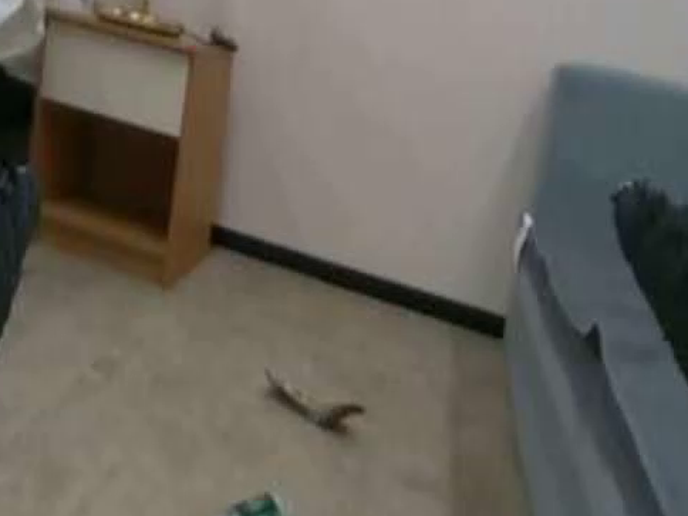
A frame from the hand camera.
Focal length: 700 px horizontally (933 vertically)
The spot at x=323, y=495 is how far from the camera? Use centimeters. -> It's 108.7 centimeters away.
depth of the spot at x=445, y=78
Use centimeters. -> About 184.8 centimeters from the camera.
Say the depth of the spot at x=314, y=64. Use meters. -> Close to 1.885 meters.
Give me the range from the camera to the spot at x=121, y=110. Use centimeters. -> Depth: 154.6 centimeters.
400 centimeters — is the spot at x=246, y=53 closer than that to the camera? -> Yep.
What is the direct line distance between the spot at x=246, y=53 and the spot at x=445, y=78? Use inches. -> ~21.5 inches
